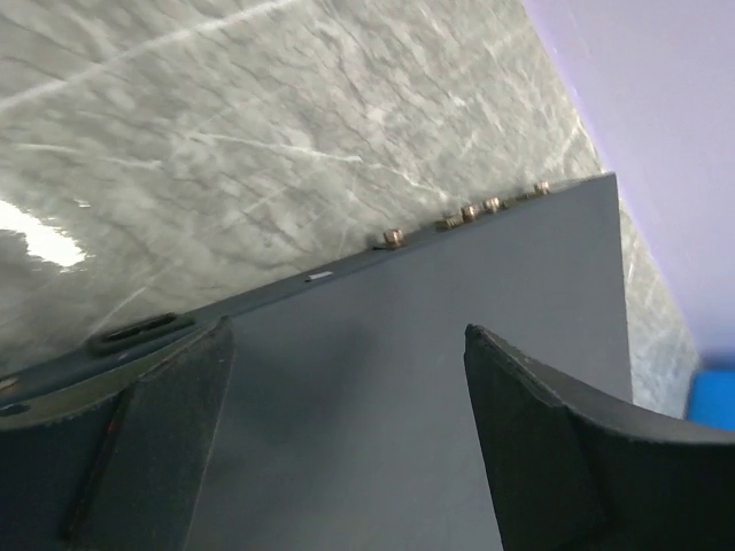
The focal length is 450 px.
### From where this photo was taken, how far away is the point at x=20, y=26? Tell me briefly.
From where the picture was taken, the point at x=20, y=26 is about 15.0 centimetres away.

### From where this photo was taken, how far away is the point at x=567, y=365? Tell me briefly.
From where the picture was taken, the point at x=567, y=365 is about 32.1 centimetres away.

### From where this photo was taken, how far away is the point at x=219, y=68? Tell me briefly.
From where the picture was taken, the point at x=219, y=68 is about 19.4 centimetres away.

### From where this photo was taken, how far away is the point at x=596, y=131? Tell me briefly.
From where the picture was taken, the point at x=596, y=131 is about 43.6 centimetres away.

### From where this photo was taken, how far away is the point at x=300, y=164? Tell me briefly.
From where the picture was taken, the point at x=300, y=164 is about 22.2 centimetres away.

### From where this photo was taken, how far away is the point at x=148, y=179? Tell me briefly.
From where the picture was taken, the point at x=148, y=179 is about 17.7 centimetres away.

